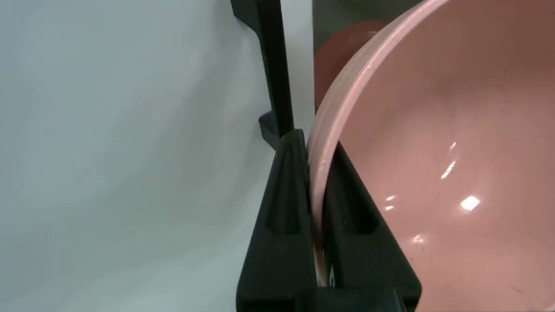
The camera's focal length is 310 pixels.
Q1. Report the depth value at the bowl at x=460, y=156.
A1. About 6.1 inches

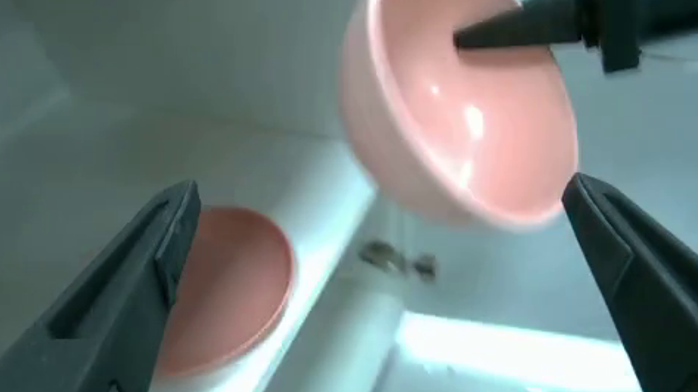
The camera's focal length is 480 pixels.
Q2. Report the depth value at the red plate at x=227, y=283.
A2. About 15.6 inches

